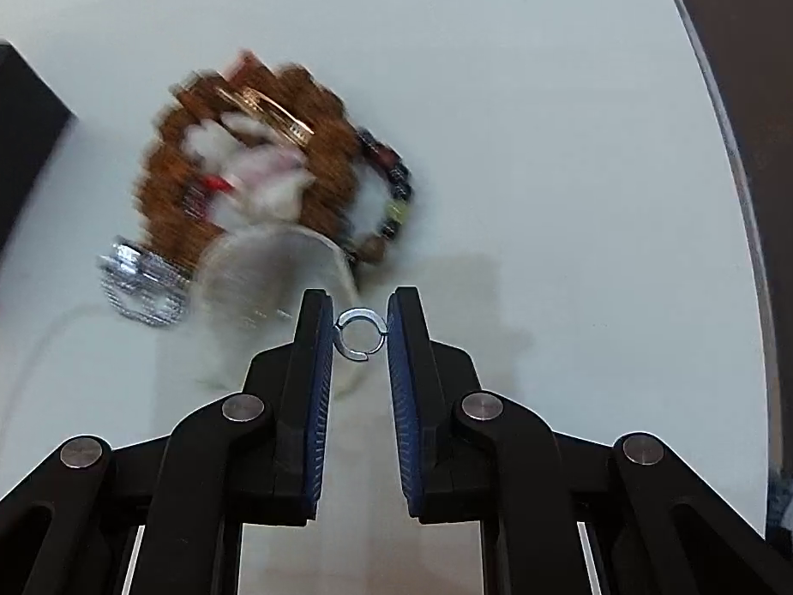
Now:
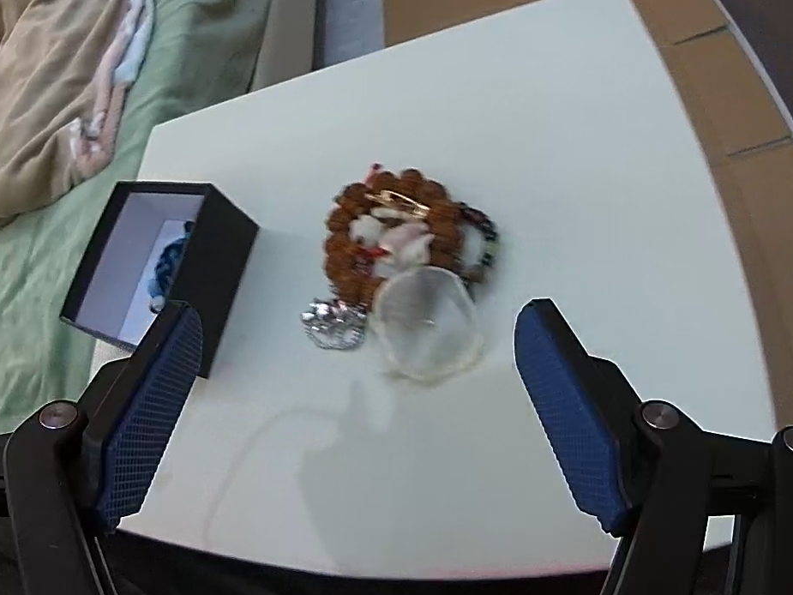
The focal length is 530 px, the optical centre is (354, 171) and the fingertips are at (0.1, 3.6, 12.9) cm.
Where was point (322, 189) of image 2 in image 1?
[166, 75]
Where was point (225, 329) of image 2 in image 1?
[4, 257]
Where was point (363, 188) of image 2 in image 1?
[219, 80]
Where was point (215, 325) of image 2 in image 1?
out of view
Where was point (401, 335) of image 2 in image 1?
[235, 328]
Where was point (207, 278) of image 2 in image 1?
out of view
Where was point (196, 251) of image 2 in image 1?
out of view
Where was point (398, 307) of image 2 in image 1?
[236, 285]
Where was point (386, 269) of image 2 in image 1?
[230, 215]
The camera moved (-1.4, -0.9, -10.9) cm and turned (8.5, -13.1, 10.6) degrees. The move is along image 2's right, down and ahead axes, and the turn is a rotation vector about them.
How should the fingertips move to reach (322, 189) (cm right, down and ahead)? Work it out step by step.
Match in image 1: (166, 75)
Lens distortion: too large to triangulate
Depth ≈ 36.5 cm
Right of the camera = (x - centre x) × depth / focal length = (322 - 354) × 36.5 / 530 = -2.2 cm
Down from the camera = (y - centre y) × depth / focal length = (189 - 171) × 36.5 / 530 = 1.2 cm
Offset = (right, down, depth) - fingertips = (-2.2, 1.2, 36.5) - (0.1, 3.6, 12.9) = (-2.3, -2.4, 23.6) cm
Between the fingers? no
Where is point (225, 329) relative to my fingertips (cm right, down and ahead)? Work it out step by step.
Match in image 1: (4, 257)
Lens distortion: too large to triangulate
Depth ≈ 33.4 cm
Right of the camera ≈ -8.6 cm
Down from the camera ≈ 10.5 cm
Offset = (right, down, depth) - fingertips = (-8.6, 10.5, 33.4) - (0.1, 3.6, 12.9) = (-8.7, 6.9, 20.5) cm
Between the fingers? no
